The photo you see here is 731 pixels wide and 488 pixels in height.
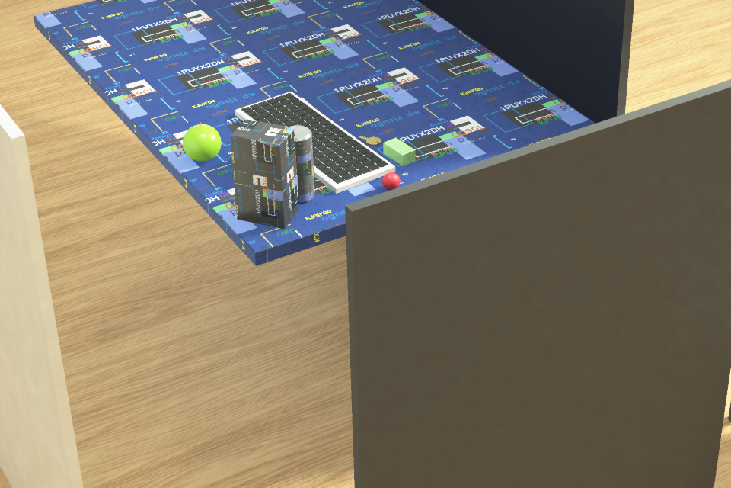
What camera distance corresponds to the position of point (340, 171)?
2.784 metres

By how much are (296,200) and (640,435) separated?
75.7 centimetres

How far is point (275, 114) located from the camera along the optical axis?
296.5 centimetres

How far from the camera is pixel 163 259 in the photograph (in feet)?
12.719

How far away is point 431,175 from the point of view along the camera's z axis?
2799 mm

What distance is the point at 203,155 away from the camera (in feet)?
9.273

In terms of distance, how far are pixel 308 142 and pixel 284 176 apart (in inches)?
3.54

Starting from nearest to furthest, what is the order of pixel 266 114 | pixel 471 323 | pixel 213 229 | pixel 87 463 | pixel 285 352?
pixel 471 323 → pixel 266 114 → pixel 87 463 → pixel 285 352 → pixel 213 229

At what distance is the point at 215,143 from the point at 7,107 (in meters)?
1.910

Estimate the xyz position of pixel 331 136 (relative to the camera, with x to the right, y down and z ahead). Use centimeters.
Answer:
(-6.4, -20.3, 289.2)

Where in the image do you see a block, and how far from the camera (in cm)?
(399, 152), 282.5 cm

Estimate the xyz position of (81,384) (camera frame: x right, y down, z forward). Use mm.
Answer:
(-640, 317, 3468)

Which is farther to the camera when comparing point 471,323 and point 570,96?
point 570,96

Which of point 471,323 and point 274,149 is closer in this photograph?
point 471,323

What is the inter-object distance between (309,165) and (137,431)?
3.043 ft

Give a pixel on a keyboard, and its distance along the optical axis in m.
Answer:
(330, 142), 2.873 m

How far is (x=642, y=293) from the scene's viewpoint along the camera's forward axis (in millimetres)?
2595

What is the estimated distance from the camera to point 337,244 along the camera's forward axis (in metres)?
3.917

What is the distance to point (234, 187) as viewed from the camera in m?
2.653
